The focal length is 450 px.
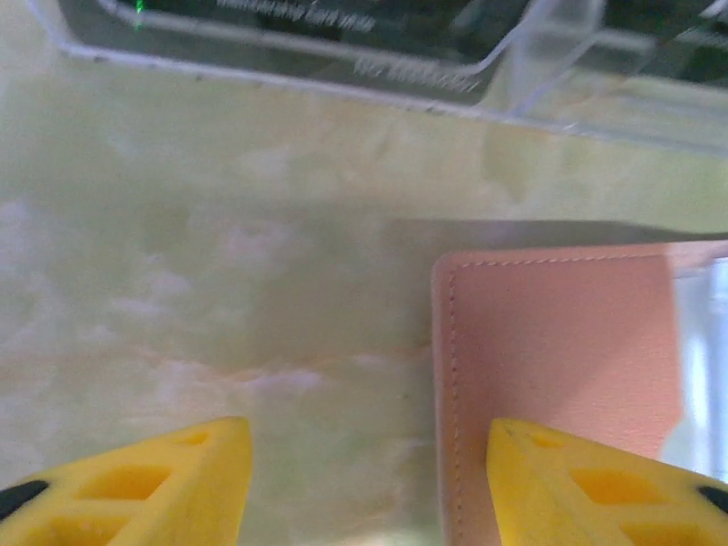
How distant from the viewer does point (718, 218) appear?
0.385 feet

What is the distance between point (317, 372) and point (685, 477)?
0.068m

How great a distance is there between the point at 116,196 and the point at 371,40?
6.1 centimetres

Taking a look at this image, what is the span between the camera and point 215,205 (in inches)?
3.80

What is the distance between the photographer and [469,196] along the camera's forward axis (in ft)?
0.347

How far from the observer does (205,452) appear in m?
0.073

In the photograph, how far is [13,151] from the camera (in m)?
0.090

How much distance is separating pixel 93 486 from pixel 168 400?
0.109ft

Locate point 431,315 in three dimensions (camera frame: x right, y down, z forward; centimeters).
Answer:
(1.6, 1.0, 10.5)

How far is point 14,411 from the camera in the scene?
3.59 inches

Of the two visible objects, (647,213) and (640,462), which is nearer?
(640,462)

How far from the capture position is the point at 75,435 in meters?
0.093

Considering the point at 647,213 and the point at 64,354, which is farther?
the point at 647,213

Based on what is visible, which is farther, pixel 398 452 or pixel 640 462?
pixel 398 452

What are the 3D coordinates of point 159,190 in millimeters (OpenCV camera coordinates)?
(-43, -17, 95)

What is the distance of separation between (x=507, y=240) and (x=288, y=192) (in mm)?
53

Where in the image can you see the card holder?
[552, 364]

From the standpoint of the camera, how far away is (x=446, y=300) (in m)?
0.094
